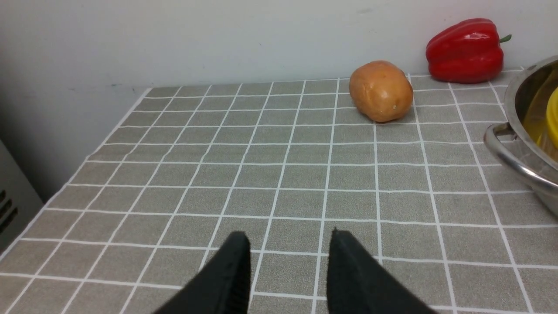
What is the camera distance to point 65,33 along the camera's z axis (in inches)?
23.16

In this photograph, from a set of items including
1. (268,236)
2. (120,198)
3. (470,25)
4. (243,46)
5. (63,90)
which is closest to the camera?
(268,236)

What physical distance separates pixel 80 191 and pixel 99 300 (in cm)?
15.9

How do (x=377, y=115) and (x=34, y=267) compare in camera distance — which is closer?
(x=34, y=267)

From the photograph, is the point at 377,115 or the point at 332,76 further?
the point at 332,76

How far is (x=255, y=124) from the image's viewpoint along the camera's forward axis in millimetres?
489

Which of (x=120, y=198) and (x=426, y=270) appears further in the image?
(x=120, y=198)

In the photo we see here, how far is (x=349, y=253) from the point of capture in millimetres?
99

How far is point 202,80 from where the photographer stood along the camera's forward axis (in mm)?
605

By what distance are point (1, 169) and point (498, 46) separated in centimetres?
70.5

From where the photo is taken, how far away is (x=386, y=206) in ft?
1.143

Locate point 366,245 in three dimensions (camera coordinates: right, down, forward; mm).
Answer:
(69, 67, 315)

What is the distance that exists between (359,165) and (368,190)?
0.125 feet

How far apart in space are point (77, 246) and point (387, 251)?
268 millimetres

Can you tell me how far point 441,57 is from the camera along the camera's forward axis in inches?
19.57

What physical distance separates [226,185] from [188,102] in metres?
0.209

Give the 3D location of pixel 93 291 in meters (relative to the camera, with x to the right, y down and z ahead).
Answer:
(-0.146, 0.102, 0.309)

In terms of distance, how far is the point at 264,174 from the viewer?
406 millimetres

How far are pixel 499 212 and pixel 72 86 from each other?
0.631 meters

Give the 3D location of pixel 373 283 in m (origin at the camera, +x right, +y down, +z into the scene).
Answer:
(0.020, 0.026, 0.085)

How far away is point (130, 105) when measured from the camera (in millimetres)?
656

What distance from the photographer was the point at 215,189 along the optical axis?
1.291ft

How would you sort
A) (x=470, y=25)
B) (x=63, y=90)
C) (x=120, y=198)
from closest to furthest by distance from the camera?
(x=120, y=198) < (x=470, y=25) < (x=63, y=90)
